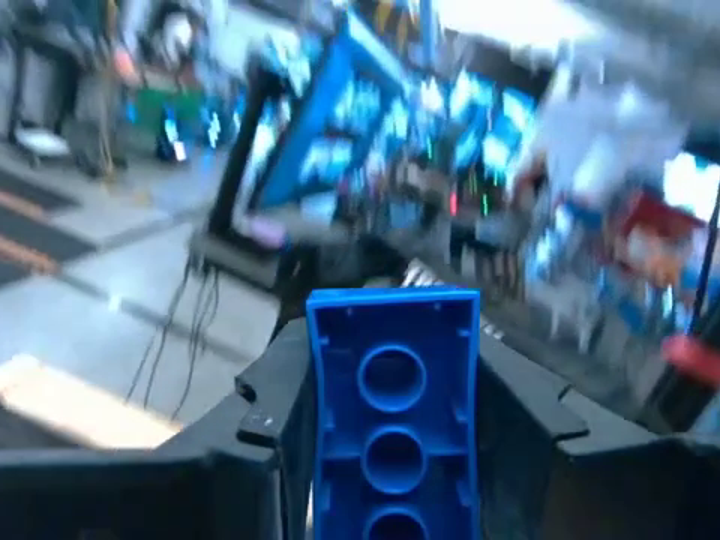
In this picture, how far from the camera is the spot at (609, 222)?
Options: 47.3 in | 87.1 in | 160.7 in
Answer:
160.7 in
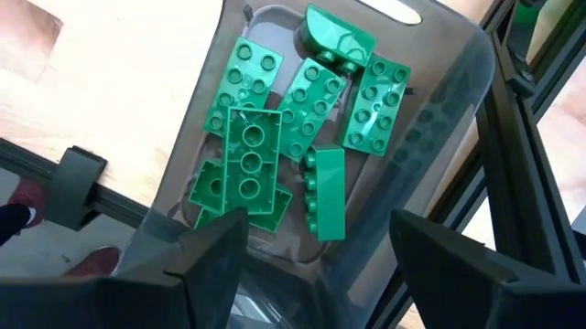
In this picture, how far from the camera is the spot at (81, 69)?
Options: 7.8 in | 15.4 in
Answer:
7.8 in
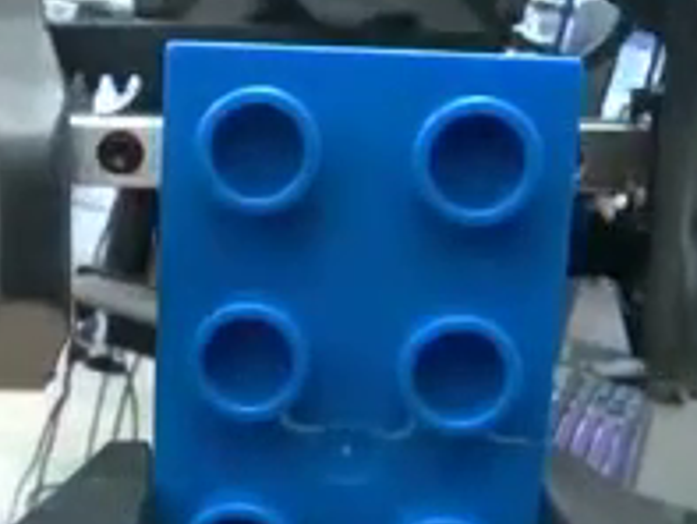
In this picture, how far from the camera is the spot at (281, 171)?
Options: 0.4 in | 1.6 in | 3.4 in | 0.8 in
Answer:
3.4 in
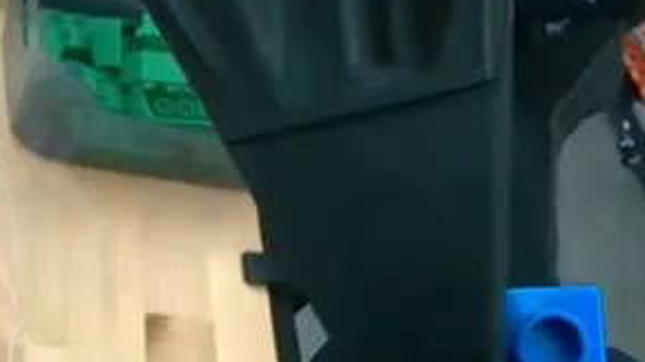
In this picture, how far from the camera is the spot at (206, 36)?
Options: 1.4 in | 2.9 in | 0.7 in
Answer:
2.9 in
